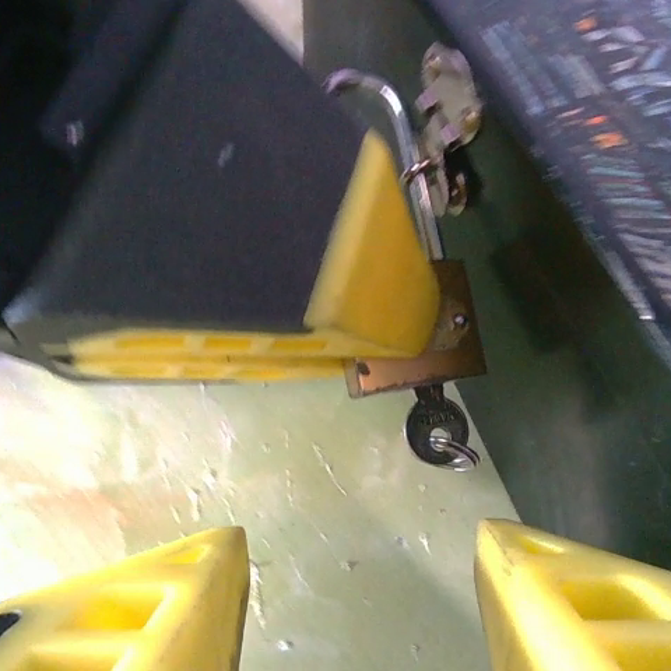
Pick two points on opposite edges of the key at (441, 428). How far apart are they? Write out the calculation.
Real size ≈ 1.4 cm
Endpoints: (408, 440), (465, 421)
Size in pixels = sqrt((465 - 408)^2 + (440 - 421)^2) = 60 px
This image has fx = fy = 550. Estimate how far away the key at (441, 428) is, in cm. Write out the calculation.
Depth = focal length * real size / size in pixels = 550 * 1.4 / 60 = 12.8 cm
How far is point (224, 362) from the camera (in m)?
0.10
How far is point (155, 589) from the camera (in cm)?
7.1
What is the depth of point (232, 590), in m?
0.08
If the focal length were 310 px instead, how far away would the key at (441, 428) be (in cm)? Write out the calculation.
Depth = focal length * real size / size in pixels = 310 * 1.4 / 60 = 7.2 cm
